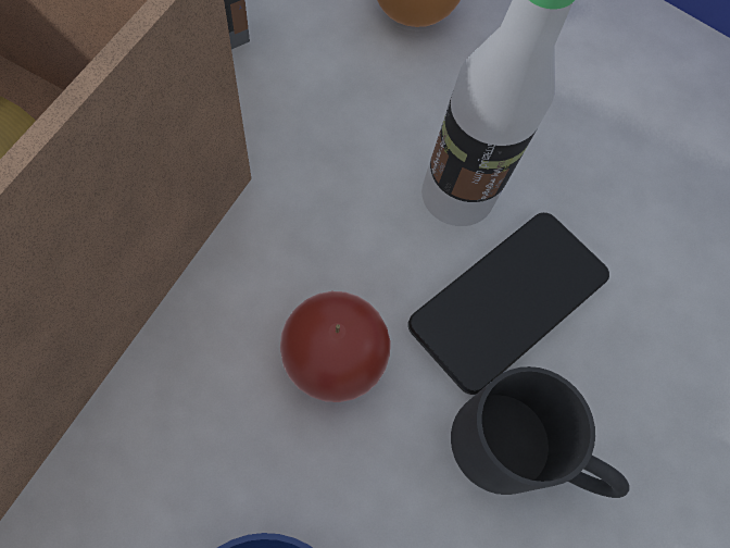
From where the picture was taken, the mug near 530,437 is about 45.8 centimetres away.
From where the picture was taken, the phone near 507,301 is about 49.1 centimetres away.
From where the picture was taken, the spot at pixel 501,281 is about 49.7 centimetres away.
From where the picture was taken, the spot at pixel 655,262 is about 52.4 centimetres away.
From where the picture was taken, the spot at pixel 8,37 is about 50.5 centimetres away.
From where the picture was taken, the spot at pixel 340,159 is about 53.7 centimetres away.
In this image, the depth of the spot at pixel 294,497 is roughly 43.2 centimetres.
